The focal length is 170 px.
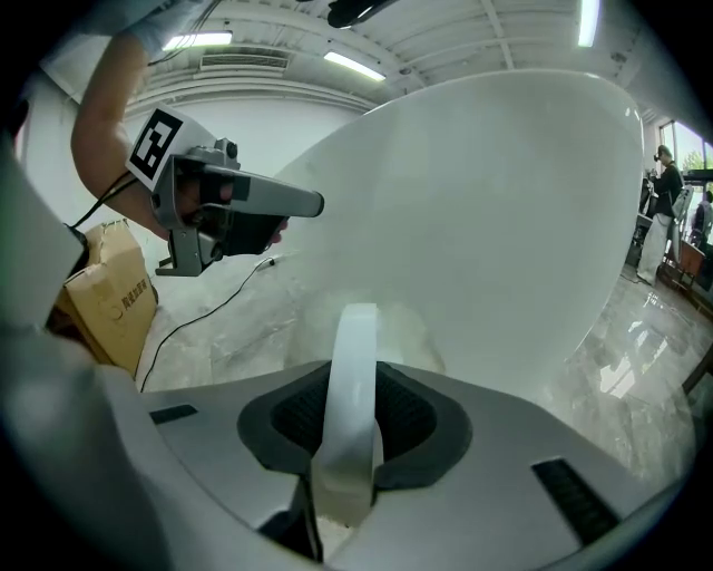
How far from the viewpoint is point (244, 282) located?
3.003 ft

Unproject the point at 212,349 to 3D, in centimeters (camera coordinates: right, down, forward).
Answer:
(-55.7, 26.6, 48.8)

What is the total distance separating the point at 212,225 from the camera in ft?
0.468

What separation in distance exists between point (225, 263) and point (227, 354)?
3.266ft

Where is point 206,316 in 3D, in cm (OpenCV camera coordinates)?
(-75.0, 18.1, 64.8)

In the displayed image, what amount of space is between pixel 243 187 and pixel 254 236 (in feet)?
0.214

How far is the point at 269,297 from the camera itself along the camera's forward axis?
773 millimetres

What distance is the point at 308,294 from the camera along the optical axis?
77.6cm

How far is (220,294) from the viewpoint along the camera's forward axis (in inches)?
31.85

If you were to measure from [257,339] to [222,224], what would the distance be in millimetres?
536

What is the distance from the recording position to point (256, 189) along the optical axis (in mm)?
116

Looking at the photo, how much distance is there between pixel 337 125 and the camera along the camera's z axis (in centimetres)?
279.5

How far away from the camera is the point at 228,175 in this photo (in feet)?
0.349

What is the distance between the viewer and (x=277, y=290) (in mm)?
828

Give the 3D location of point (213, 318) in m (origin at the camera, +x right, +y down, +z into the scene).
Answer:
(-0.687, 0.184, 0.634)
